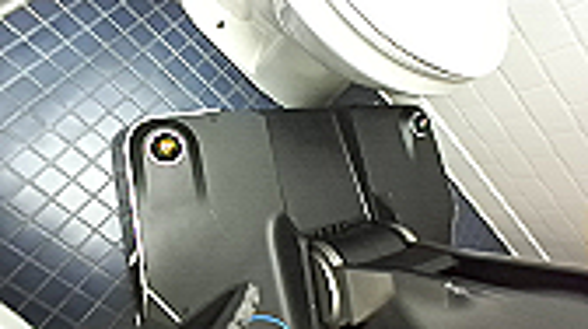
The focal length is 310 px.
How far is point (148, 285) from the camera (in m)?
0.412
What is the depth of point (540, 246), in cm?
126.1
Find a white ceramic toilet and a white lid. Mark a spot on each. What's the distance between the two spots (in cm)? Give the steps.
White ceramic toilet: pixel (411, 47), depth ≈ 45.5 cm
White lid: pixel (449, 33), depth ≈ 48.7 cm
Offset in the image plane ≈ 8.1 cm
Depth offset = 48.7 - 45.5 = 3.2 cm
Total distance = √(offset in the image plane² + depth offset²) = √(8.1² + 3.2²) = 8.7 cm
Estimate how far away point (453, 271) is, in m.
0.394
